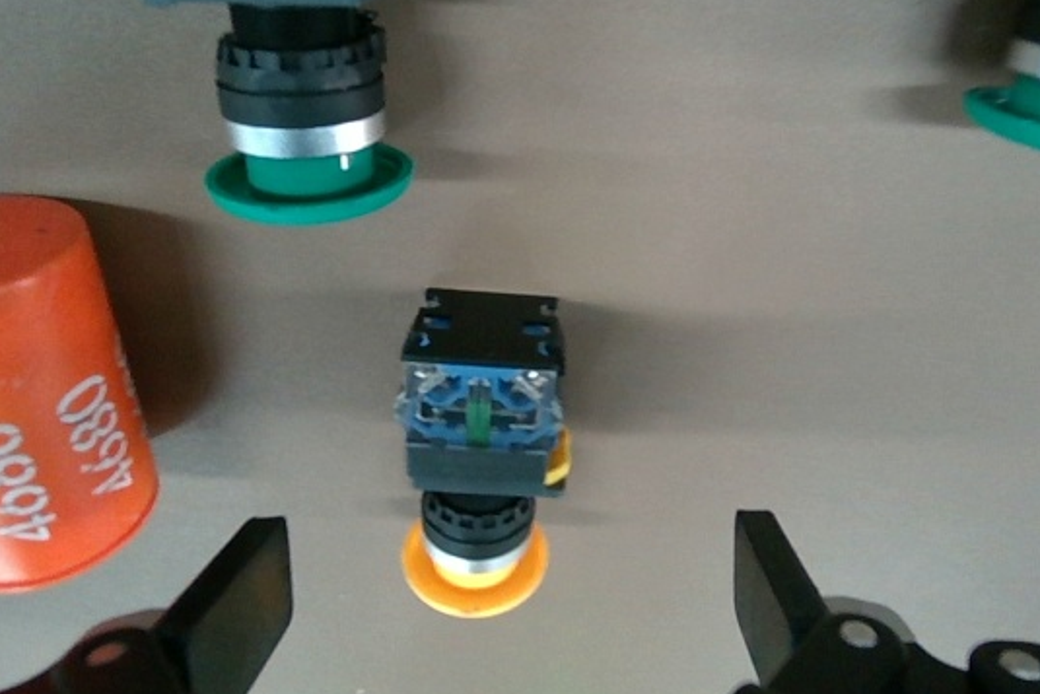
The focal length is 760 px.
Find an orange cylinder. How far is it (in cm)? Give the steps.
Position in the image: (45, 471)
Edges: (46, 199), (46, 584)
Apparent size = 584 − 199 = 385 px
Real size ≈ 9.0 cm
Distance from the camera = focal length × real size / apparent size = 760 × 9.0 / 385 = 17.8 cm
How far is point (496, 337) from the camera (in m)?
0.170
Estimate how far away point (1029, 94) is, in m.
0.137
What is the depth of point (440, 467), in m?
0.174
